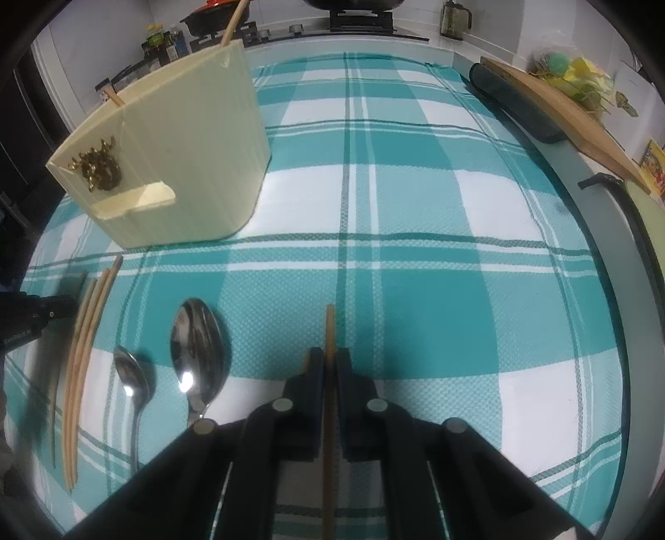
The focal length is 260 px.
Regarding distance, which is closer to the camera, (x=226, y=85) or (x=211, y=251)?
(x=226, y=85)

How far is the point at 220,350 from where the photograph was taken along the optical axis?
130mm

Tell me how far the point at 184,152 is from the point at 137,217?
7.9 cm

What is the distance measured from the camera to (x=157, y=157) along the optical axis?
4.12 inches

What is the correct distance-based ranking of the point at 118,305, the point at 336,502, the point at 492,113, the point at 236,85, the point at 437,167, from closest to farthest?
the point at 336,502, the point at 236,85, the point at 118,305, the point at 437,167, the point at 492,113

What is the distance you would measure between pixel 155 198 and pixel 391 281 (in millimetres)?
166

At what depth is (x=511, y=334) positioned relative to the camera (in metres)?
0.131

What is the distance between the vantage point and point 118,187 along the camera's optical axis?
0.384ft

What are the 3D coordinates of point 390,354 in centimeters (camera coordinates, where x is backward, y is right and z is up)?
(-13.6, 3.5, -3.7)

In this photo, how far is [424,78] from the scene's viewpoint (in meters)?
0.325

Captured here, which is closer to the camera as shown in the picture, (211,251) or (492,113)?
(211,251)

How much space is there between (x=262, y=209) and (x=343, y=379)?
14.5 centimetres

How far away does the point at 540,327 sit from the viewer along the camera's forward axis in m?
0.129

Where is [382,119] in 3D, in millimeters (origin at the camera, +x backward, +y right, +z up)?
(-243, 63, 193)

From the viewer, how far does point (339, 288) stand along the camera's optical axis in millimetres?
155

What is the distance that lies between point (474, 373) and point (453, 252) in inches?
3.24

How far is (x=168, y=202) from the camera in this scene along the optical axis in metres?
0.138

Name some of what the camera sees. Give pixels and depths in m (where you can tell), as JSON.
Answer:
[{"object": "small spoon", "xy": [131, 374], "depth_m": 0.119}, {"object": "large spoon", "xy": [199, 344], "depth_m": 0.125}, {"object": "wooden cutting board", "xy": [560, 108]}, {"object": "teal checked tablecloth", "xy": [415, 207], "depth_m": 0.179}]
